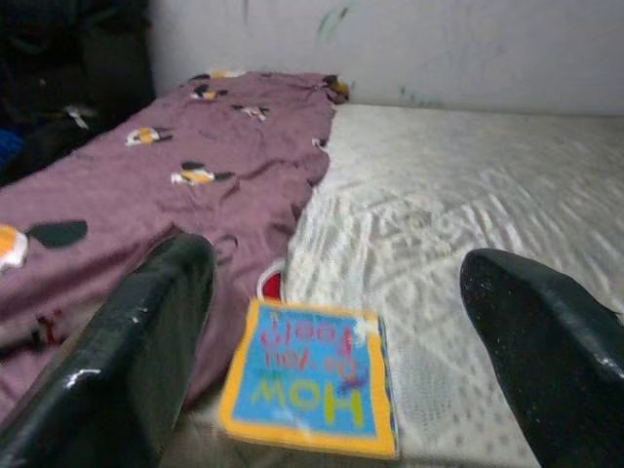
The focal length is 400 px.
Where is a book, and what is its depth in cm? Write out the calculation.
Location: (308, 387)
Edges: (230, 368), (390, 387)
Size in the image = √((390 - 230)² + (387 - 368)²) = 161 px
Actual size ≈ 16.4 cm
Depth = focal length × actual size / size in the image = 400 × 16.4 / 161 = 40.7 cm
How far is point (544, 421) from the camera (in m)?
0.069
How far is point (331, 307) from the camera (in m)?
0.500
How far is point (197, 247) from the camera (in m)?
0.092
